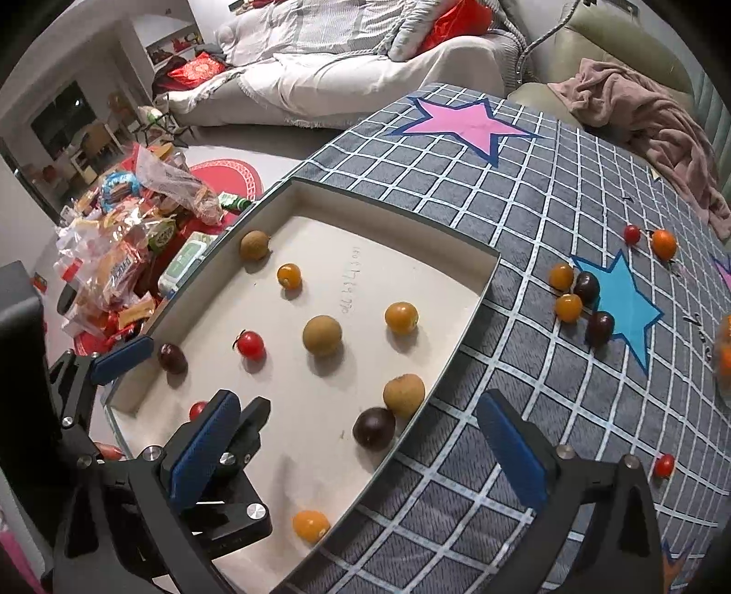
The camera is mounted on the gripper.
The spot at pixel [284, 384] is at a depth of 7.3 in.
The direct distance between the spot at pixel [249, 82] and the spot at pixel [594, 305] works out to 67.1 in.
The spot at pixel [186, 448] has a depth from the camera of 2.5 in.
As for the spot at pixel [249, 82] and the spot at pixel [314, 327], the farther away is the spot at pixel [249, 82].
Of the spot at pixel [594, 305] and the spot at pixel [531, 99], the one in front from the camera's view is the spot at pixel [594, 305].
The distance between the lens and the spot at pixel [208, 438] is 3.0 in.
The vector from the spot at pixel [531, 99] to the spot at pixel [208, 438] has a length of 35.5 in.
